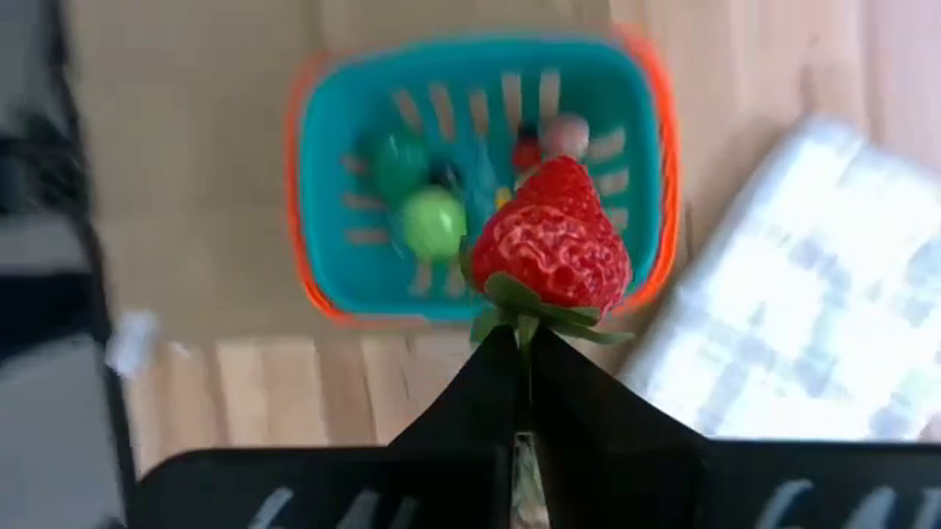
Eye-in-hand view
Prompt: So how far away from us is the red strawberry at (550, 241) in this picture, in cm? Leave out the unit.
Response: 10.2

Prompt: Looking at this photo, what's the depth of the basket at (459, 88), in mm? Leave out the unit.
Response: 333

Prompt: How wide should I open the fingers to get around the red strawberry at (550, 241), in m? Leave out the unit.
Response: 0.031

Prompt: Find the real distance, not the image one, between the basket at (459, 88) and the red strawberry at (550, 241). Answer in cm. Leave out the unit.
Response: 26.0

